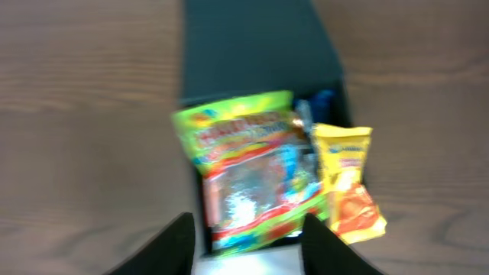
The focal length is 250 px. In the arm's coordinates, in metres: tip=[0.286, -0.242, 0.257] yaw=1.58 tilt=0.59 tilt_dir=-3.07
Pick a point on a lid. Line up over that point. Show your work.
Lid: at (260, 50)
Going straight down, the gripper lands at: (251, 189)
Offset right in the picture ~ 0.011 m
Offset up in the picture ~ 0.181 m
Picture right, in the arm's axes = (cos(yaw), sin(yaw)) = (cos(1.58), sin(1.58)) = (-0.009, 1.000)
Picture up, in the arm's axes = (-sin(yaw), cos(yaw)) = (-1.000, -0.009)
Move = offset right * picture right + offset up * picture up = 0.011 * (-0.009, 1.000) + 0.181 * (-1.000, -0.009) = (-0.181, 0.009) m
Goal = tip + move = (0.286, -0.242) + (-0.181, 0.009) = (0.105, -0.233) m
Length of the move = sqrt((-0.181)**2 + 0.009**2) = 0.181 m
Lined up already (within 0.02 m)? 0.181 >= 0.02, so no
